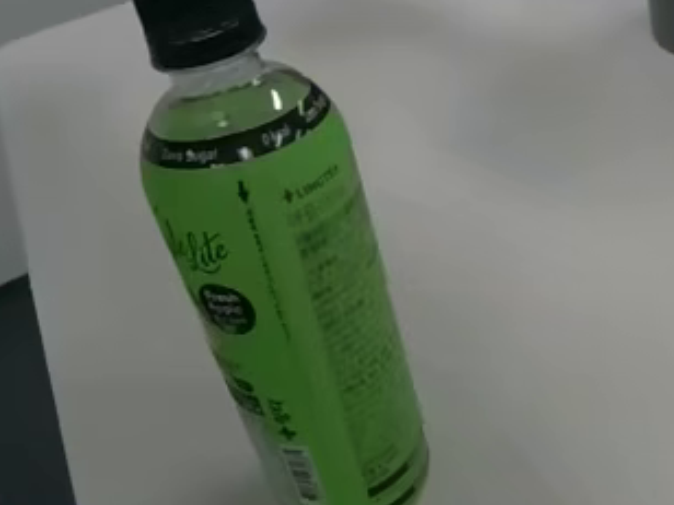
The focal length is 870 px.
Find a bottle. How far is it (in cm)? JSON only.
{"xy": [259, 193], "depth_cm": 23.3}
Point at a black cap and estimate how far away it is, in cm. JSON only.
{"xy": [193, 9], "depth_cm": 21.9}
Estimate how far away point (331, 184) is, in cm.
24.6
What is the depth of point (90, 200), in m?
0.578
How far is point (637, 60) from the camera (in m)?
0.601
